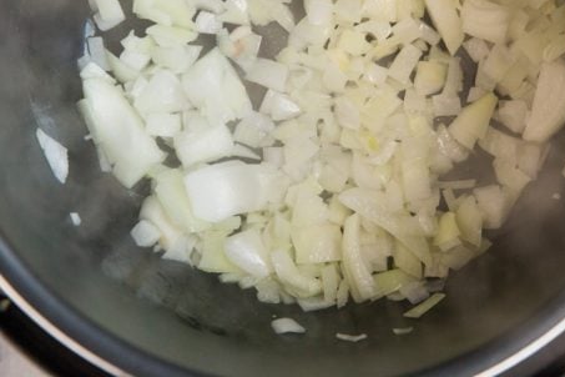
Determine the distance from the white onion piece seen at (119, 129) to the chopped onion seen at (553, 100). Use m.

Roughly 0.160m.

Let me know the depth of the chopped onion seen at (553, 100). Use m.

The depth is 0.414m.

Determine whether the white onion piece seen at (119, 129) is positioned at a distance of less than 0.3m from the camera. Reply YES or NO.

NO.

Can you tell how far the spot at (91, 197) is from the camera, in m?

The camera is 0.425m from the spot at (91, 197).

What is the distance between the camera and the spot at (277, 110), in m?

Depth: 0.436m.

